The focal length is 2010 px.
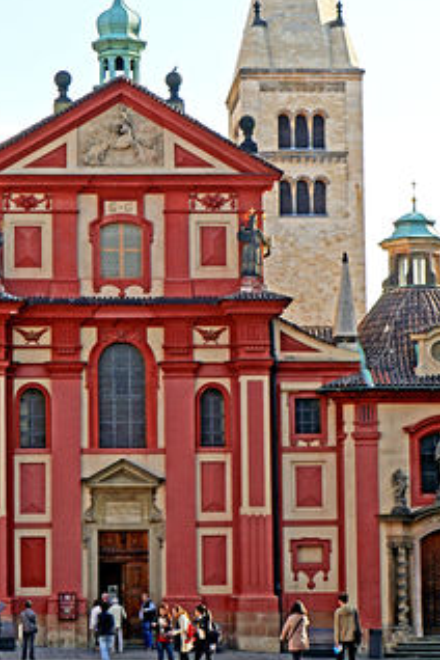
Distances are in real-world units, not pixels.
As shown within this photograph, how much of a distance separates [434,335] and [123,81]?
36.3ft

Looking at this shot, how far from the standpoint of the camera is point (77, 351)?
179 feet

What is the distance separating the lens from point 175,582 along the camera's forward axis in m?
54.5

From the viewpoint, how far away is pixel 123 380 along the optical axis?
5519 cm

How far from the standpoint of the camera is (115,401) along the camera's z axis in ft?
181

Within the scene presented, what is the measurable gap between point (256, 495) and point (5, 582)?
709 centimetres

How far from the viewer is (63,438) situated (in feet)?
178

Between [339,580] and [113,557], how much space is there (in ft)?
20.2

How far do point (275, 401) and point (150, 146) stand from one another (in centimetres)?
781

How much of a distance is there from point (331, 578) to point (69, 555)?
711 centimetres

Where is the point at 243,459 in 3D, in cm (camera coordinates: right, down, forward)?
(64, 349, 5446)

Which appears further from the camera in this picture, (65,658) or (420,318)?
(420,318)

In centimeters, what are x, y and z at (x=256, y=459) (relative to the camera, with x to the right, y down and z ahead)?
(98, 349, 5450)

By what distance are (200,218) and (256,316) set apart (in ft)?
10.5

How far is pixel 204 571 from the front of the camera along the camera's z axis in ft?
180

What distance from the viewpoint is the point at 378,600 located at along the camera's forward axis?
54288 mm

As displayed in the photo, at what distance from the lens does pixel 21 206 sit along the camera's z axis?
54.9m

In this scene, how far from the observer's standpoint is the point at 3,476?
53.4 metres

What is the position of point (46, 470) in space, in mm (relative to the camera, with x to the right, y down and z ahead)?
(-4671, 3774, 54334)
